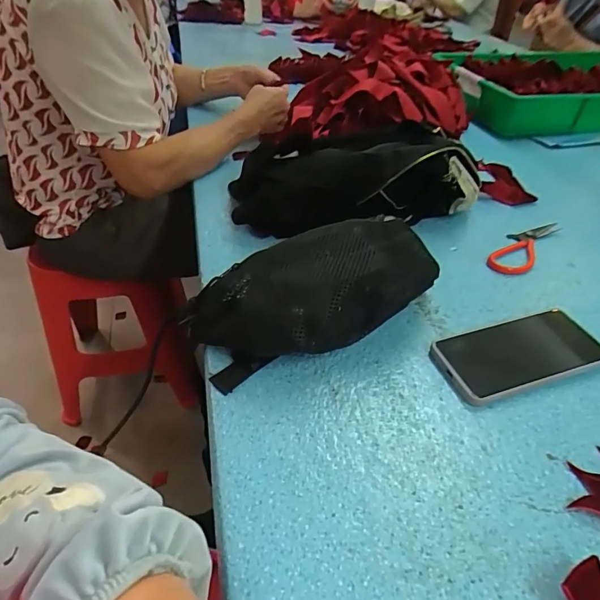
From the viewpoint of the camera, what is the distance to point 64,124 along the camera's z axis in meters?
0.656

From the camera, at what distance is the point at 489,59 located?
101.9 cm

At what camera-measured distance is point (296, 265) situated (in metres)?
0.404

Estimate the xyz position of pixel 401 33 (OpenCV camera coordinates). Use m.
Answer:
(0.290, -0.762, 1.249)

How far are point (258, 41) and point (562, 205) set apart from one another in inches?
48.40

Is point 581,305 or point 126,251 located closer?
point 581,305

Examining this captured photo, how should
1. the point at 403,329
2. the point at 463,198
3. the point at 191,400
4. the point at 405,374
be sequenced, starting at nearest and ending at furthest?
the point at 405,374 < the point at 403,329 < the point at 463,198 < the point at 191,400

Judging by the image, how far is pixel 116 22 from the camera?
0.560 metres

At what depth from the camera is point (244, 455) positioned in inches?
13.80

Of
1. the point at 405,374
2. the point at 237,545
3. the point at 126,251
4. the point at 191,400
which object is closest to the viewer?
the point at 237,545

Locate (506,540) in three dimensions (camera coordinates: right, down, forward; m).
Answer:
(0.145, 0.168, 0.306)

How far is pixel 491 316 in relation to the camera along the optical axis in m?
0.471

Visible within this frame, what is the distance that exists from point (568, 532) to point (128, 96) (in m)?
0.669

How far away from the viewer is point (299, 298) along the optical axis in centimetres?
38.3

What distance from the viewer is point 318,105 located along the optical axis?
81.9 cm

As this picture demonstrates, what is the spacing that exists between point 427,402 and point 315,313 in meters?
0.130

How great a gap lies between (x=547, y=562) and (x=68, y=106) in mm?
712

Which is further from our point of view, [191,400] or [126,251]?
[191,400]

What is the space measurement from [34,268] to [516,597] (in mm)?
949

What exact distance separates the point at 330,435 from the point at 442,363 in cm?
13.5

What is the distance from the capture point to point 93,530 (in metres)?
0.196

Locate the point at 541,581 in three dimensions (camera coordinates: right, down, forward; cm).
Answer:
(15.9, 18.5, 28.7)

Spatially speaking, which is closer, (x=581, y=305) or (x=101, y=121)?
(x=581, y=305)
